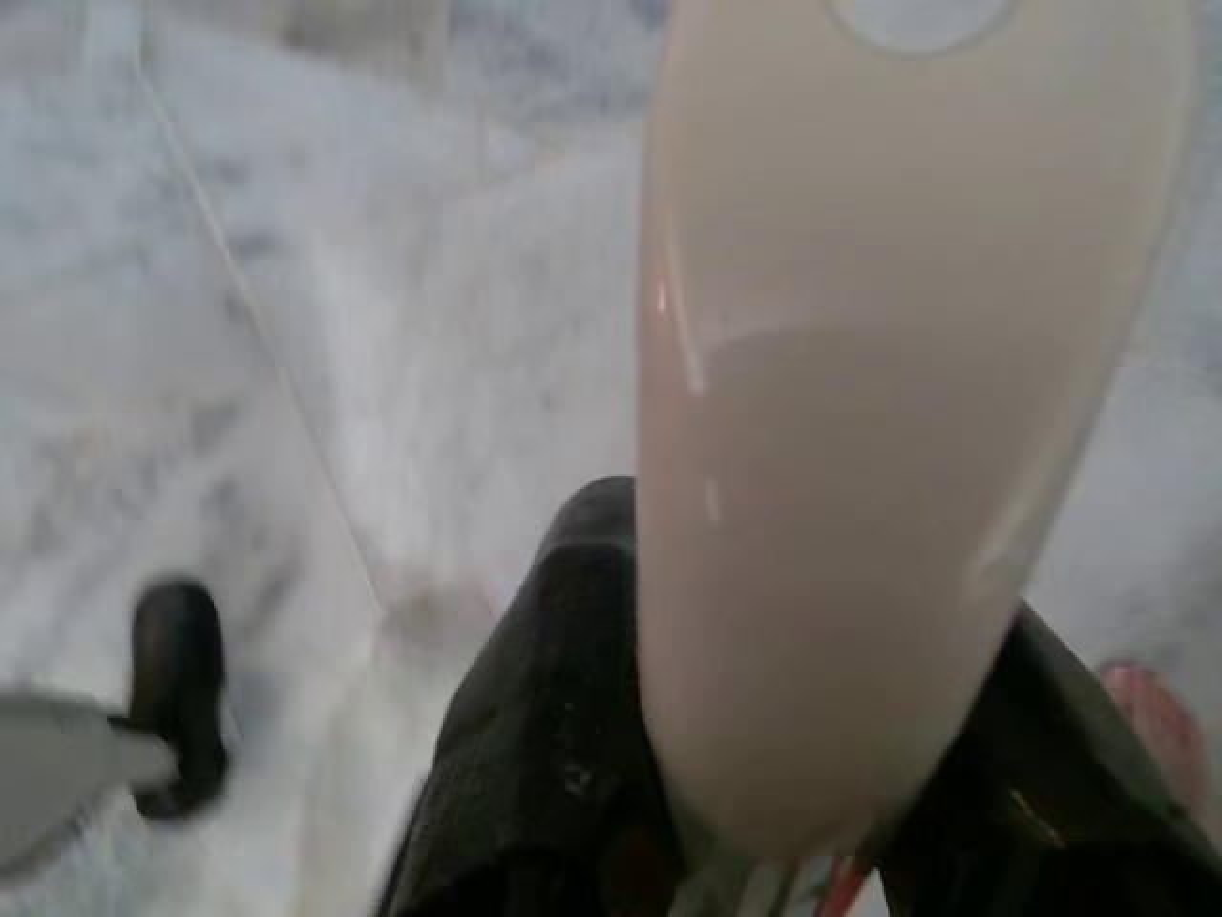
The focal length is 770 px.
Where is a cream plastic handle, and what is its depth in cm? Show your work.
Location: (898, 249)
Endpoints: (916, 56), (916, 791)
Apparent size = 791 - 56 = 735 px
Actual size: about 5.7 cm
Distance from the camera = focal length * actual size / apparent size = 770 * 5.7 / 735 = 6.0 cm
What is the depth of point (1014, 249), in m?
0.06
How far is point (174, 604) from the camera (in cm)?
56.2
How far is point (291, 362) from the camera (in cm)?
67.1
